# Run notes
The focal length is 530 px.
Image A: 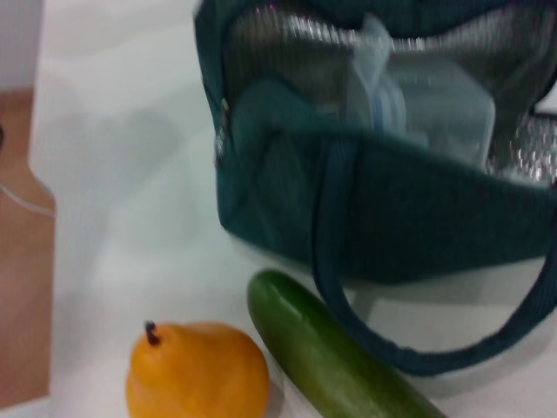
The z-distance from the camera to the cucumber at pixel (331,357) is 0.288 m.
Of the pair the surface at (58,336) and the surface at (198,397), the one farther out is the surface at (58,336).
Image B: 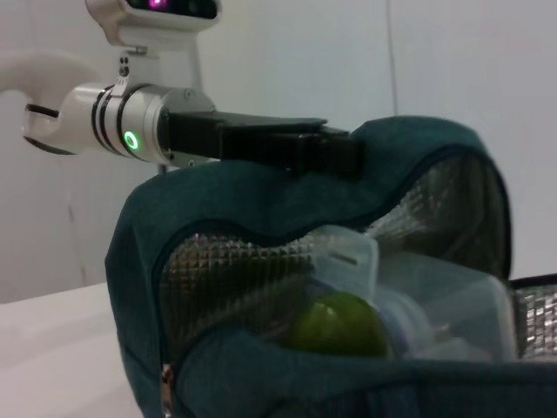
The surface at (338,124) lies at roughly 0.784 m from the camera.
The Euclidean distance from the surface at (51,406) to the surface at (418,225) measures 0.343 m.
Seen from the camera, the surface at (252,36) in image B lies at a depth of 0.969 m.
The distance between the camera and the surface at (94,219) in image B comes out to 1.289 m.
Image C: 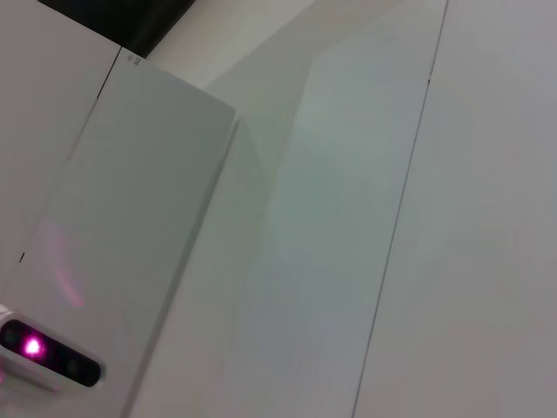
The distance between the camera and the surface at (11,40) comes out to 1.165 m.
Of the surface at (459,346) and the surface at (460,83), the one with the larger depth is the surface at (460,83).
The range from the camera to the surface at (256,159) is 1.151 m.
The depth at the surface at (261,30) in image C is 1.415 m.
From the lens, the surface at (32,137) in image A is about 0.487 m away.
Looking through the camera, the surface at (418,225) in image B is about 0.284 m away.
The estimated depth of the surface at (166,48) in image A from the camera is 0.588 m.
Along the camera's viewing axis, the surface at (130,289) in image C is 1.222 m out.
